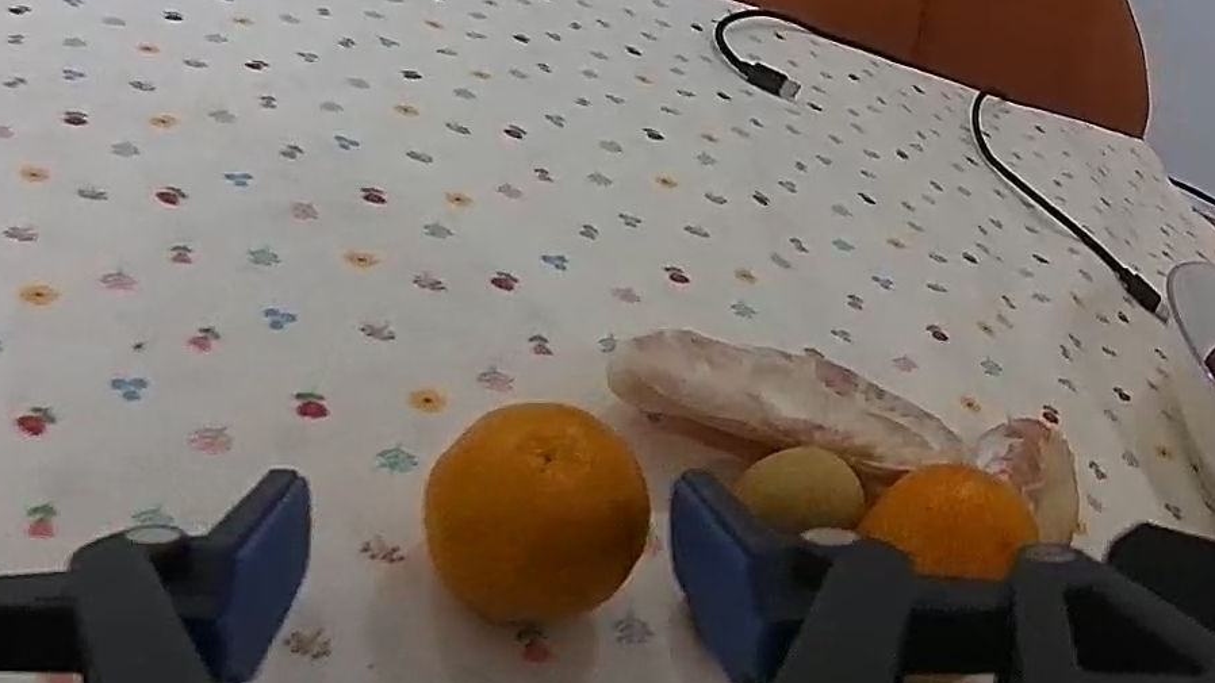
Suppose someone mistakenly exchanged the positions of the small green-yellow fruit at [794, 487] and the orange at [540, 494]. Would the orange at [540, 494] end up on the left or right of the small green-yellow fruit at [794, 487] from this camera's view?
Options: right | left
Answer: right
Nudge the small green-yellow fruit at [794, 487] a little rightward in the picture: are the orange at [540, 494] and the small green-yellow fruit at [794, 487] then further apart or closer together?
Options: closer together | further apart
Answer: further apart
